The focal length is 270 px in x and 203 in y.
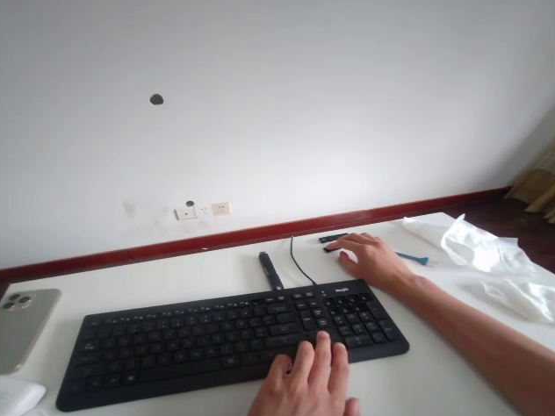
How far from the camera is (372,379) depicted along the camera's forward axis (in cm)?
28.8

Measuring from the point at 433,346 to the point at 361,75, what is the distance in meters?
1.494

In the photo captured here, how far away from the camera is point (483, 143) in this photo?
1572mm

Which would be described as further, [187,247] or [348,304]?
[187,247]

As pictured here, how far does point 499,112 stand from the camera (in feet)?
4.934

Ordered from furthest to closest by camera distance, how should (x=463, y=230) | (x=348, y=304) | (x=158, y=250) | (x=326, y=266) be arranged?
(x=158, y=250) → (x=463, y=230) → (x=326, y=266) → (x=348, y=304)

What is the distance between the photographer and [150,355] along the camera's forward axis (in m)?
0.296

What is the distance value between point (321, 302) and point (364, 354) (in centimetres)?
10.1

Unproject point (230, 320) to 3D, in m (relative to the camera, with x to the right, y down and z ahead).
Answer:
(-0.065, 0.206, 0.346)

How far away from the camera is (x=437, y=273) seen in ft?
1.555

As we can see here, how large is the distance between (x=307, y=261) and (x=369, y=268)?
10.6 cm

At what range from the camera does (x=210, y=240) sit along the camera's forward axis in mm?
1648

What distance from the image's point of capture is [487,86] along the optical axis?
144.0 centimetres

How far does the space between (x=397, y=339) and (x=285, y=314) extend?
0.493 feet

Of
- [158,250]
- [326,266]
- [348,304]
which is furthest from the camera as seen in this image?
[158,250]

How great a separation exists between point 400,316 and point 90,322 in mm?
439

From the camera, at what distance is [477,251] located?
1.658ft

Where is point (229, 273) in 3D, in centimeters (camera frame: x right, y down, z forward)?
(-8.5, 15.2, 46.1)

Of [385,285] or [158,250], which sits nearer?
[385,285]

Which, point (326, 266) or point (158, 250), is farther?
point (158, 250)

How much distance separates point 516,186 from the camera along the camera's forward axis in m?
1.982

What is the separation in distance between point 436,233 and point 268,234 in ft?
3.790

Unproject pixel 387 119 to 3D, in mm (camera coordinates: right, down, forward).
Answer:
(517, -542, 1440)
